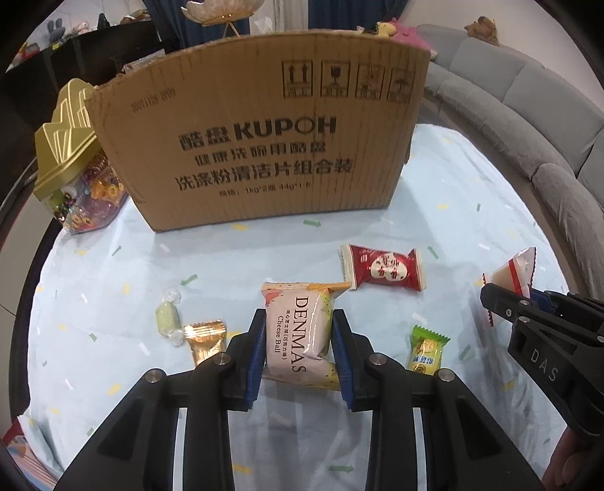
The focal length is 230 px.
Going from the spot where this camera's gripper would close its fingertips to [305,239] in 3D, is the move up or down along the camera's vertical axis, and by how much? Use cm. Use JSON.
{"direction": "up", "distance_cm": 4.9}

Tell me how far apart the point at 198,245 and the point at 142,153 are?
9.4cm

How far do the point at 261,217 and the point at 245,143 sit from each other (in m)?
0.075

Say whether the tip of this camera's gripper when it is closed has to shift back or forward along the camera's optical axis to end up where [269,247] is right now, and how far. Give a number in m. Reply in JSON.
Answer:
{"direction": "forward", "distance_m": 0.057}

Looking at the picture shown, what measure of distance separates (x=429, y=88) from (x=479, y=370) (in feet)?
4.635

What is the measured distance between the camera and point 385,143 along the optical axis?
5.65 inches

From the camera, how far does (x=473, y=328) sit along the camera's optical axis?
13.9 centimetres

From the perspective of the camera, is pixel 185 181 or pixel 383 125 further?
pixel 185 181

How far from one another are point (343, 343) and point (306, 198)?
0.130 m

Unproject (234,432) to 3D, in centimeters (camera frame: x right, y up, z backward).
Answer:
(-4.1, -11.1, -11.1)

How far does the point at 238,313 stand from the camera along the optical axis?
0.157 meters

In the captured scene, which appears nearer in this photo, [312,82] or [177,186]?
[312,82]

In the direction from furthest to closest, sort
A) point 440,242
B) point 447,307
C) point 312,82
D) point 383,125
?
point 440,242, point 447,307, point 383,125, point 312,82

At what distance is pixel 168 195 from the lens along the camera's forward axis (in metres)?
0.161

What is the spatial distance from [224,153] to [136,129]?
6.6cm

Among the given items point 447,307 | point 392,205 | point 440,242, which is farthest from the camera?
point 392,205

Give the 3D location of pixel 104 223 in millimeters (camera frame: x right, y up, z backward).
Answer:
(-241, 41, -210)

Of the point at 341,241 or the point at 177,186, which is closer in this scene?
the point at 177,186

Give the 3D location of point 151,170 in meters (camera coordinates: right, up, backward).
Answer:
(-0.110, 0.064, -0.138)

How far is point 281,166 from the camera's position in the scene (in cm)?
15.6

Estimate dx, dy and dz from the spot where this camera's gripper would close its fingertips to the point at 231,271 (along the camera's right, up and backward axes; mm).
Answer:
(-53, 23, -45)

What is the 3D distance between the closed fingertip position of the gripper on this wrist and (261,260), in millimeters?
67

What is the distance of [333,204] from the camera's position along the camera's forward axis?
7.72 inches

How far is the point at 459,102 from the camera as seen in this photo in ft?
2.274

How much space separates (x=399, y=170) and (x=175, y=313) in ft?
0.678

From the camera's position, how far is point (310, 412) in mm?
119

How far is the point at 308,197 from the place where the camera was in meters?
0.185
